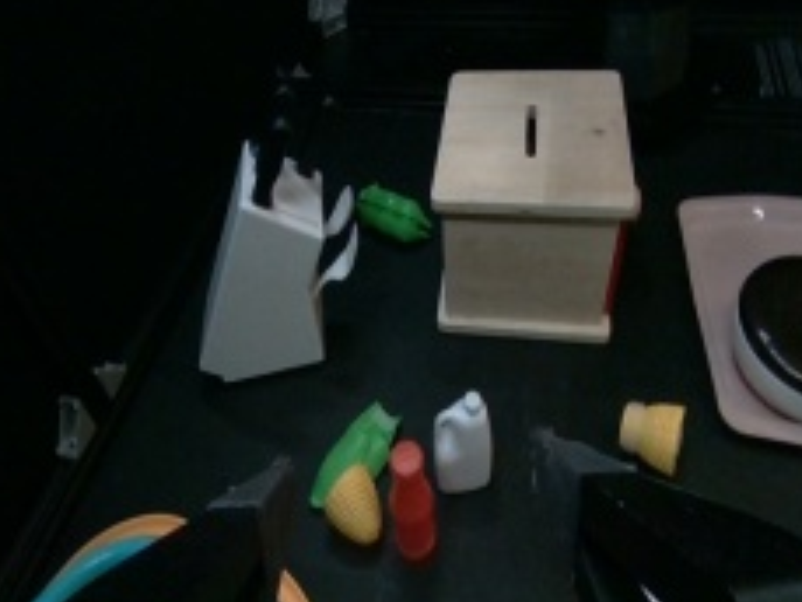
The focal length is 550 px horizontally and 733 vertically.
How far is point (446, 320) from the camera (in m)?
0.441
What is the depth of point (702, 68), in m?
0.614
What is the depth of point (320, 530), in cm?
35.6
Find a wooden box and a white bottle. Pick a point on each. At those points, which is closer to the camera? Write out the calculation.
Wooden box: pixel (534, 194), depth ~ 37.4 cm
White bottle: pixel (464, 442), depth ~ 33.7 cm
Comparison: 33.7 < 37.4
Closer: white bottle
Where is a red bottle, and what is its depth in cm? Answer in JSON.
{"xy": [411, 502], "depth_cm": 31.1}
